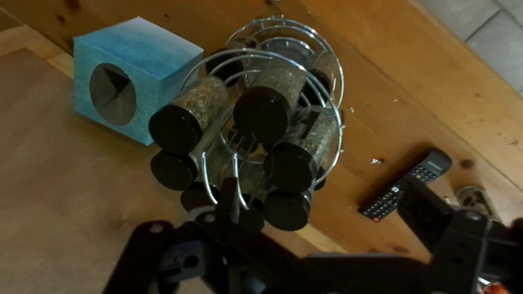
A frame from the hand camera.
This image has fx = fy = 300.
Question: Need depth of the jar @ (x=180, y=121) from the camera. No need to be exact.
Answer: ~247 mm

Question: How wide must the gripper open to fit around the jar @ (x=180, y=121)? No need to be exact.
Answer: ~38 mm

Question: distance from camera to the black remote? No need to be exact.
Answer: ~440 mm

